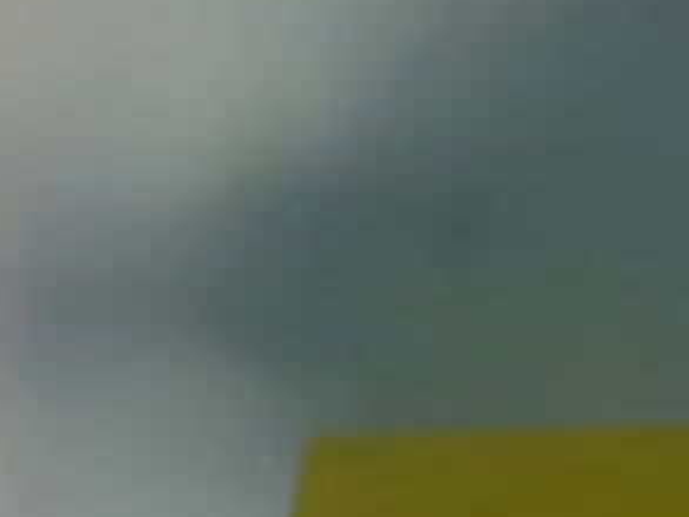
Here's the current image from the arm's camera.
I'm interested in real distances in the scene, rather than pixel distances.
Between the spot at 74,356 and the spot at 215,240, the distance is 0.021 metres.
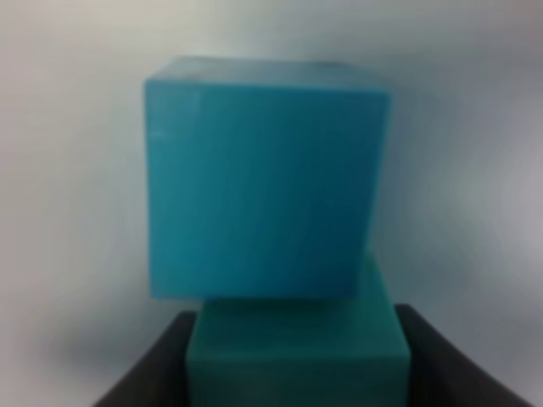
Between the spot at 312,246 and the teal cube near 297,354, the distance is 0.024 metres.
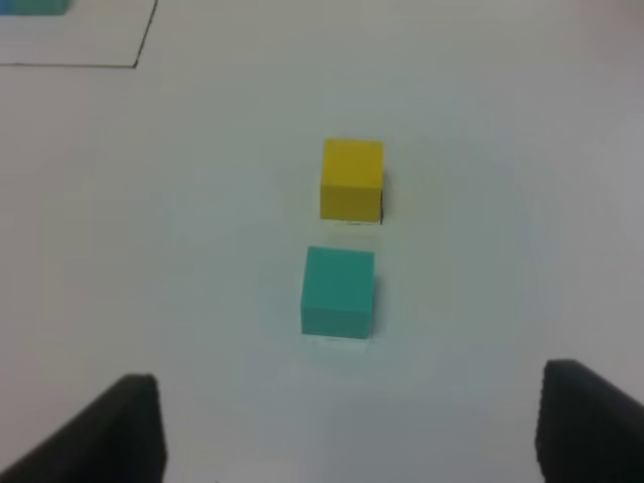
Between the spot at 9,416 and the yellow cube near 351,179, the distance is 0.242 metres.
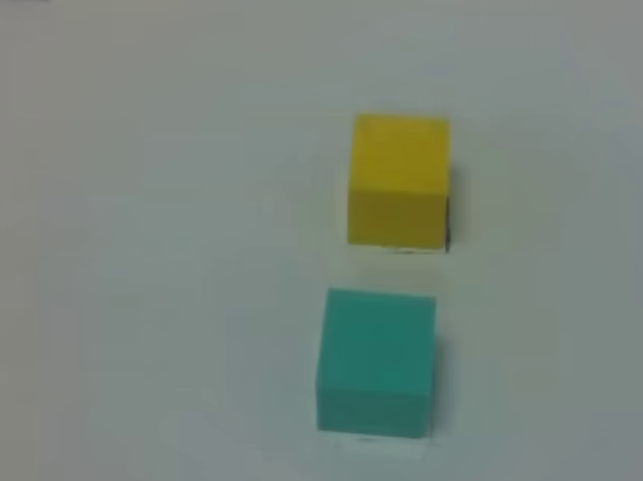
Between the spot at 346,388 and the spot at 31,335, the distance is 0.134 metres.
